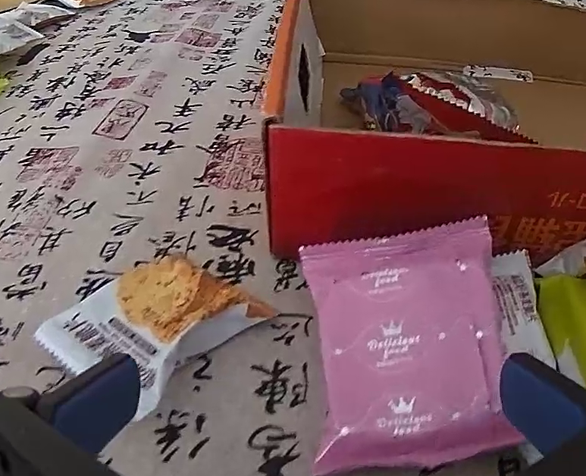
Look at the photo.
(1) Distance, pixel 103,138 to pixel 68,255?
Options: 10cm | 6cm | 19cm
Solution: 10cm
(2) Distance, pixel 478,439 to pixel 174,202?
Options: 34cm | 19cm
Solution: 19cm
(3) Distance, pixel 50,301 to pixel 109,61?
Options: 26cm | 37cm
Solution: 26cm
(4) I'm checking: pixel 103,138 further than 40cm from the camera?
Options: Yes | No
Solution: No
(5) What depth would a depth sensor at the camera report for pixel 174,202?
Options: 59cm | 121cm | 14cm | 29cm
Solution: 29cm
